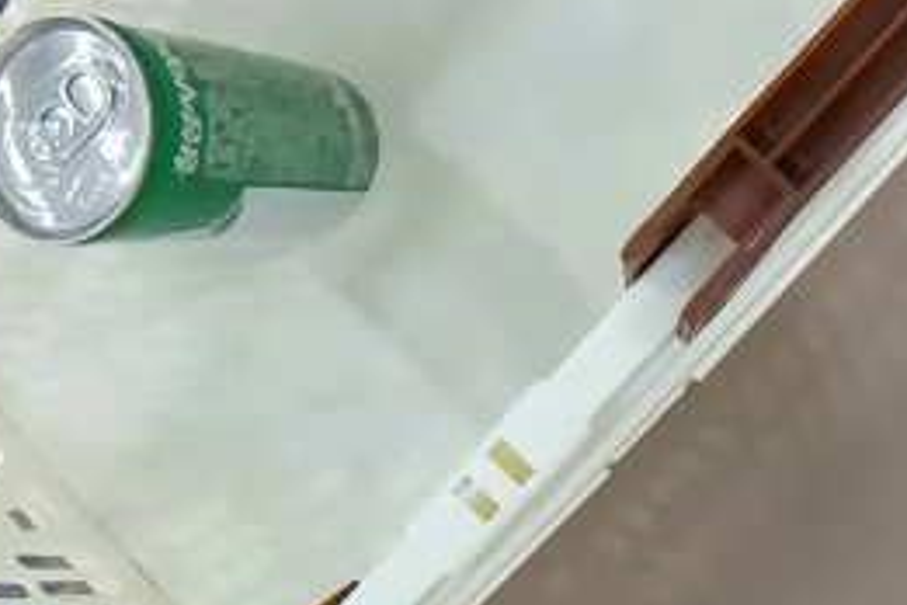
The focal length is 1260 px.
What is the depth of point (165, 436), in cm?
42.1
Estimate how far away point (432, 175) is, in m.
0.375
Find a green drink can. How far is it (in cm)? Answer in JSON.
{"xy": [109, 133], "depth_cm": 26.5}
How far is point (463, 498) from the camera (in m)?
0.180
